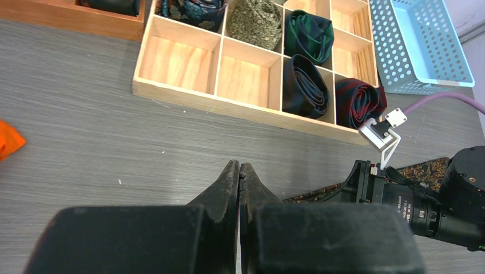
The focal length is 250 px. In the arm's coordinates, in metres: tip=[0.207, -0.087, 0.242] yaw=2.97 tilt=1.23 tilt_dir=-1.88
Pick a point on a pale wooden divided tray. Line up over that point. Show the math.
Pale wooden divided tray: pixel (204, 71)
Spot straight below the gripper: (182, 199)
Gap right in the picture: about 0.018 m
Gap up in the picture: about 0.209 m
Picture right, in the arm's axes = (cos(yaw), sin(yaw)) = (cos(2.97), sin(2.97)) = (-0.985, 0.171)
Picture up, in the arm's axes = (-sin(yaw), cos(yaw)) = (-0.171, -0.985)
Move = gap right * picture right + gap up * picture up = 0.018 * (-0.985, 0.171) + 0.209 * (-0.171, -0.985) = (-0.053, -0.203) m
New position = tip + move = (0.207, -0.087) + (-0.053, -0.203) = (0.154, -0.290) m
Length of the move = sqrt((-0.053)^2 + (-0.203)^2) = 0.210 m
Lined up before the move (within 0.02 m)? 0.210 >= 0.02, so no
